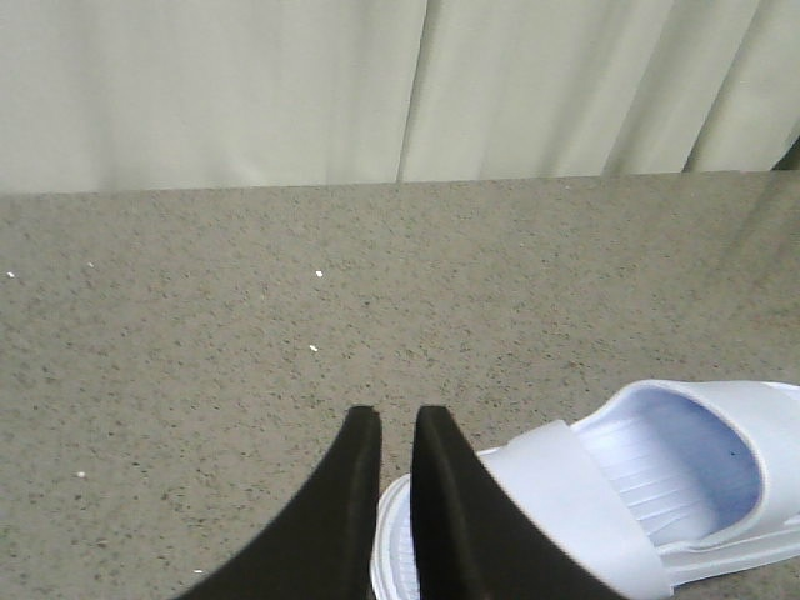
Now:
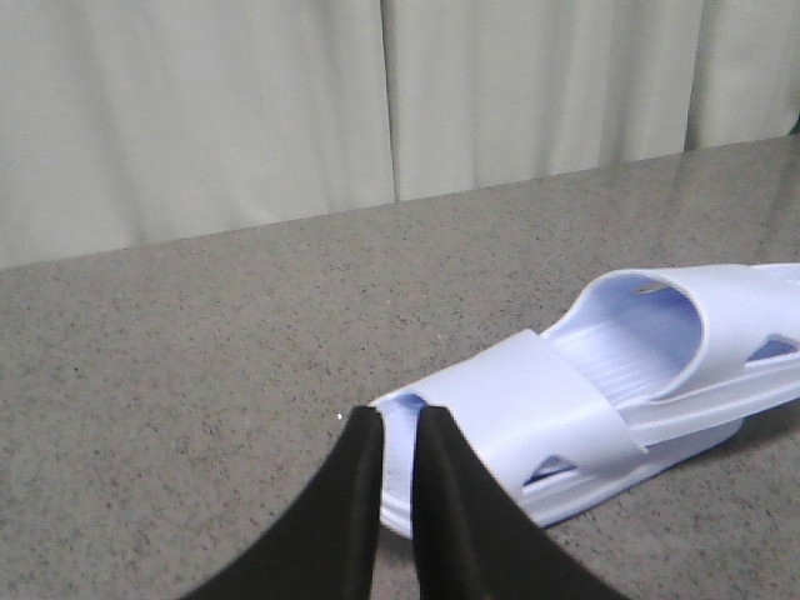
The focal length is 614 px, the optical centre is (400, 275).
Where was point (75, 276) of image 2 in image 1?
[32, 226]
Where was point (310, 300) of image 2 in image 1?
[309, 307]
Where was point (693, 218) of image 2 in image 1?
[691, 261]
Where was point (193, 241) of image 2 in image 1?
[172, 198]
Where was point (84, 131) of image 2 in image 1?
[62, 54]
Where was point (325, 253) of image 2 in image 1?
[324, 242]
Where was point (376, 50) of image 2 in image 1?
[419, 20]
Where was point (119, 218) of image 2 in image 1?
[88, 158]
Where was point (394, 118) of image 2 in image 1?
[418, 95]
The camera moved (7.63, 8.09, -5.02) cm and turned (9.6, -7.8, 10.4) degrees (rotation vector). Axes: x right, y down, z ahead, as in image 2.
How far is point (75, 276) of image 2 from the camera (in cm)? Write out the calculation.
Same point in image 1: (32, 226)
Lens distortion: small
Corrected for the turn = (32, 226) rotated by (-9.6, 7.8, -10.4) degrees = (141, 385)
Parallax in y = 385 - 276 = 109 px
Pixels from centre = 385 - 275 = 110 px
Depth = (focal length * move down - pixels from centre * move ahead) / parallax = (614 * 8.09 - 110 * (-5.02)) / 109 = (4967.26 - (-552.2)) / 109 = 5519.46 / 109 = 50.6 cm
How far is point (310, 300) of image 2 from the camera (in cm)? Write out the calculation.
Same point in image 1: (309, 307)
Lens distortion: small
Corrected for the turn = (309, 307) rotated by (-9.6, 7.8, -10.4) degrees = (409, 419)
Parallax in y = 419 - 300 = 119 px
Pixels from centre = 419 - 275 = 144 px
Depth = (focal length * move down - pixels from centre * move ahead) / parallax = (614 * 8.09 - 144 * (-5.02)) / 119 = (4967.26 - (-722.88)) / 119 = 5690.14 / 119 = 47.8 cm
